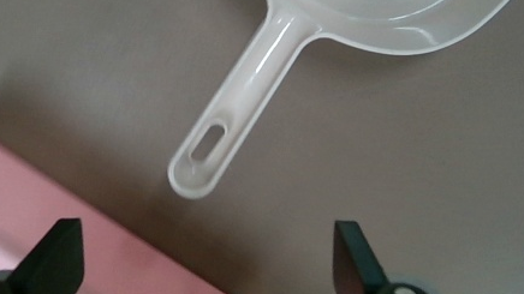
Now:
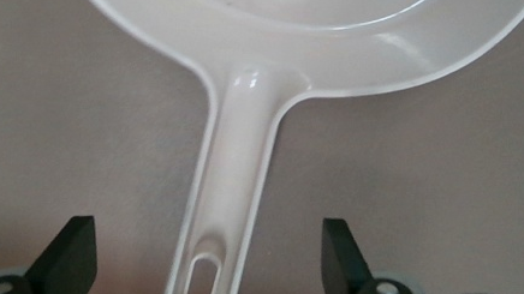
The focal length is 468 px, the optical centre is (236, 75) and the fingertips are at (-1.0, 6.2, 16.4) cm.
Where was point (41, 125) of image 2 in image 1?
[99, 11]
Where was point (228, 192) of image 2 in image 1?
[247, 90]
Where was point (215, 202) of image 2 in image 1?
[238, 92]
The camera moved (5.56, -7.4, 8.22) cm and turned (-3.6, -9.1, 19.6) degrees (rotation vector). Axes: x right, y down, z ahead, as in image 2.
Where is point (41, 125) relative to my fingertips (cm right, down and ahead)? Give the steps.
Same point in image 1: (99, 11)
Lens distortion: small
Without the rotation = (99, 11) rotated by (3.6, 9.1, -19.6) degrees = (157, 20)
Disparity in x = 157 - 41 = 116 px
Pixels from centre = 157 - 236 = -79 px
Depth = (focal length · move right - pixels from centre · move ahead) / disparity = (468 · 5.56 - (-79) · 8.22) / 116 = (2602.08 - (-649.38)) / 116 = 3251.46 / 116 = 28.0 cm
Right of the camera = (x - centre x) · depth / focal length = (41 - 236) · 28.0 / 468 = -11.7 cm
Down from the camera = (y - centre y) · depth / focal length = (125 - 75) · 28.0 / 468 = 3.0 cm
From the fingertips = (right, down, depth) - fingertips = (-11.7, 3.0, 28.0) - (-1.0, 6.2, 16.4) = (-10.7, -3.2, 11.6) cm
Between the fingers? no
